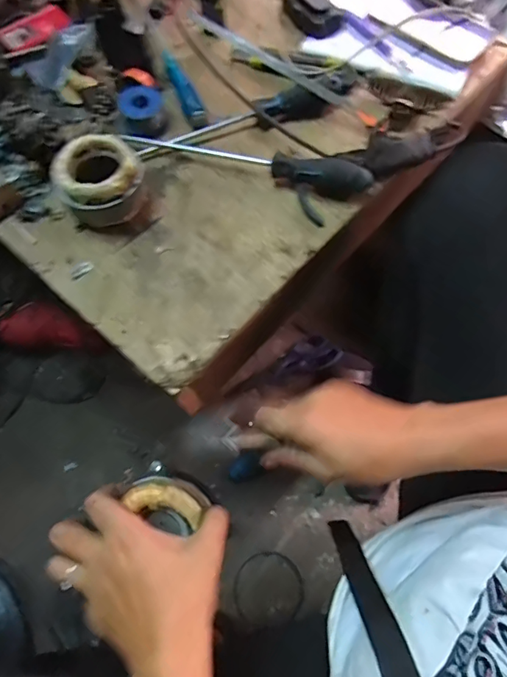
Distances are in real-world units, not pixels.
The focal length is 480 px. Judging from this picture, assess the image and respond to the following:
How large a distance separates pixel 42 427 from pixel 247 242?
503 millimetres

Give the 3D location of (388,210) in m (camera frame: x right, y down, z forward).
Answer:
(0.200, -0.190, 0.705)

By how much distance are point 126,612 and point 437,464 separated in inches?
9.24

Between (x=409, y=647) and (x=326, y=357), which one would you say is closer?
(x=409, y=647)

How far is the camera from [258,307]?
19.61 inches

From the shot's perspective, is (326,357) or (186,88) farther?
(326,357)

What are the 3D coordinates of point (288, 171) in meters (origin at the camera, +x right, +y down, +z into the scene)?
(0.039, -0.188, 0.536)

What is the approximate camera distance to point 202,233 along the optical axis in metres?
0.535

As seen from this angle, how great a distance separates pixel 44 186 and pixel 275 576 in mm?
607

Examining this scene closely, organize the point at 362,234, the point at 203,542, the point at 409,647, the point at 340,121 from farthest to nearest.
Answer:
the point at 362,234 > the point at 340,121 > the point at 203,542 > the point at 409,647

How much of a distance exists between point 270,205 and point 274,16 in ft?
0.971

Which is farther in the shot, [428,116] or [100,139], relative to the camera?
[428,116]

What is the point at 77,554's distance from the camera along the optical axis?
0.339 meters

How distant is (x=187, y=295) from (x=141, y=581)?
27.9 cm

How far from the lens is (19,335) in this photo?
744 mm

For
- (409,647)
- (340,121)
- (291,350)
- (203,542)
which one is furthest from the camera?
(291,350)

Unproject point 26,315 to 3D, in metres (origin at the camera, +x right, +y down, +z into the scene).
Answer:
(-0.368, -0.037, 0.772)

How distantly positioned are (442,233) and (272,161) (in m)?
0.203

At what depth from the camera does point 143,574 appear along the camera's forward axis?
31.8 centimetres

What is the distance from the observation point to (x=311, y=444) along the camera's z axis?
1.172 ft

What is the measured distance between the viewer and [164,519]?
15.20 inches

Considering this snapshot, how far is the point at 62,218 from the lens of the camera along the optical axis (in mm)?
539

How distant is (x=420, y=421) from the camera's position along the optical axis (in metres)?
0.351
